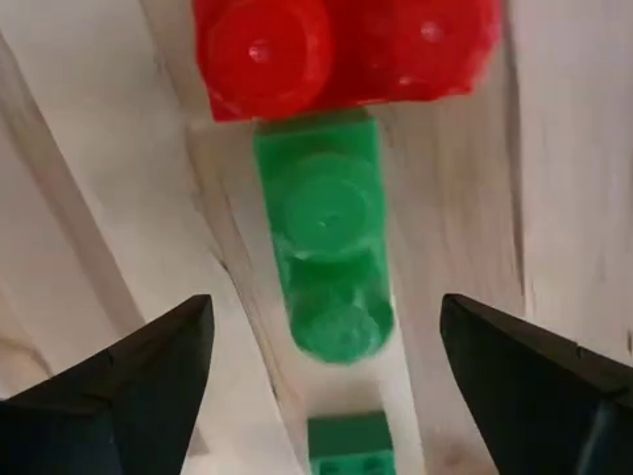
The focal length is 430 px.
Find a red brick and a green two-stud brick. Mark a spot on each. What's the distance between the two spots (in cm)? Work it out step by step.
Red brick: at (343, 50), depth ≈ 9.0 cm
Green two-stud brick: at (327, 251), depth ≈ 9.8 cm
Offset in the image plane ≈ 4.2 cm
Depth offset = 9.8 − 9.0 = 0.8 cm
Total distance = √(offset in the image plane² + depth offset²) = √(4.2² + 0.8²) = 4.3 cm
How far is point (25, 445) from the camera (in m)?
0.042
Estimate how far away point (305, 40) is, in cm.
8.3
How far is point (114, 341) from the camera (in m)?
0.157
